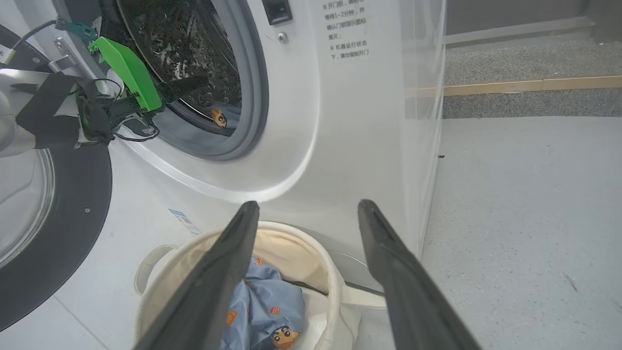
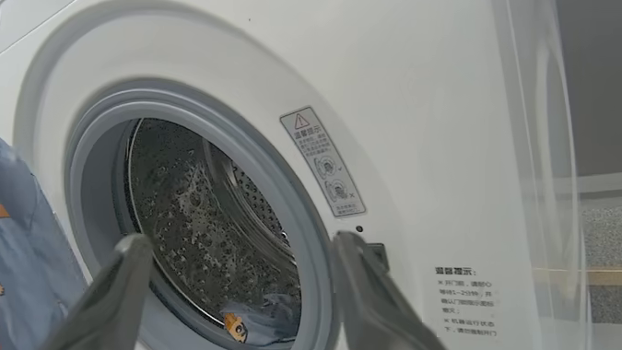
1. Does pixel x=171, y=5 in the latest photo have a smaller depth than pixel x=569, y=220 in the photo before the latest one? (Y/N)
Y
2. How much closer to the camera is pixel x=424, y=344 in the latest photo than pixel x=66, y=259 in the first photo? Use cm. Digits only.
30.8
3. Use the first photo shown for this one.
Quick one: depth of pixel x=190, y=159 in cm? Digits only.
44.8
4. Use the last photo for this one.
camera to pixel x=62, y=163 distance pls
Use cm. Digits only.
46.4
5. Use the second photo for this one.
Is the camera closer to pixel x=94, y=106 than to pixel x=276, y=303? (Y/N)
Y
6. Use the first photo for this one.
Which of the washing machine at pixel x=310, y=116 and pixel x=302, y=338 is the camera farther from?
pixel x=302, y=338
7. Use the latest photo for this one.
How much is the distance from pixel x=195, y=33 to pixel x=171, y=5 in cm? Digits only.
2.6
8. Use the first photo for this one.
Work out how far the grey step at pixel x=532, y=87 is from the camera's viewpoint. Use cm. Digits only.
67.4
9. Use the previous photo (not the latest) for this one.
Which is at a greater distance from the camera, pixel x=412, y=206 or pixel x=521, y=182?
pixel x=521, y=182
